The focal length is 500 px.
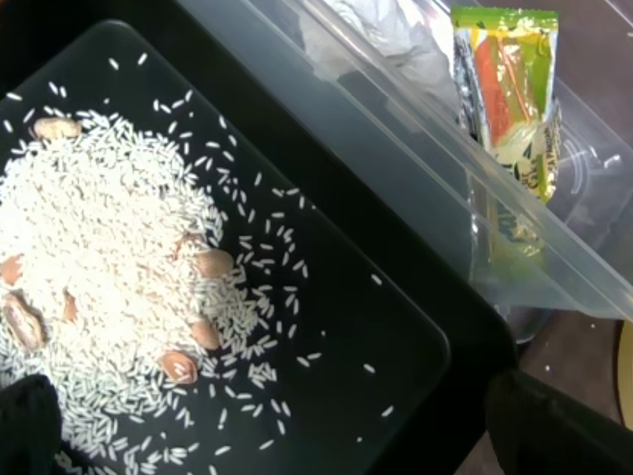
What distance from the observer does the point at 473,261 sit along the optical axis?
0.823ft

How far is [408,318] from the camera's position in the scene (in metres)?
0.255

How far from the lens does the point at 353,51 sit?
157mm

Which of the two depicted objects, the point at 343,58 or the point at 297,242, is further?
the point at 297,242

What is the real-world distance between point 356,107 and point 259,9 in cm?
5.0

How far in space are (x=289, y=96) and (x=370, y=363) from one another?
13.2 cm

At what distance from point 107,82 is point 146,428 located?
0.164 meters

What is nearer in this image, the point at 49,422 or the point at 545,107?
the point at 49,422

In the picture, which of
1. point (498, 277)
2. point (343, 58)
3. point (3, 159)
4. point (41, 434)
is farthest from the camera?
point (498, 277)

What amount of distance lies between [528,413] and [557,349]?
0.693ft

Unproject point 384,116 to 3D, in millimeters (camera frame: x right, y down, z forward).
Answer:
(24, -43, 179)

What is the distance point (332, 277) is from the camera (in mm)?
248

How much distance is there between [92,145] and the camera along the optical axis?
8.87 inches

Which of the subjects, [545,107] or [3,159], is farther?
[545,107]

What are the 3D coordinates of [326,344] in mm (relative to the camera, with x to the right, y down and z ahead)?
(4, 52, 242)

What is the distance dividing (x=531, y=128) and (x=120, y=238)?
21.2 cm

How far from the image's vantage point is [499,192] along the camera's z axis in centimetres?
16.4

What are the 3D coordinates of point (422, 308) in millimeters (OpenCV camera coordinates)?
(52, 35, 255)

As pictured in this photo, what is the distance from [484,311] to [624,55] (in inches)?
8.18

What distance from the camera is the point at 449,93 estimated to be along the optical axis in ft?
0.813

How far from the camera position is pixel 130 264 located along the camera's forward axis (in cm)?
22.1

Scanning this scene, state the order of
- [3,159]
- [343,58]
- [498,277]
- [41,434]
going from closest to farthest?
[41,434] → [343,58] → [3,159] → [498,277]

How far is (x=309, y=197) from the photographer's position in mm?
249
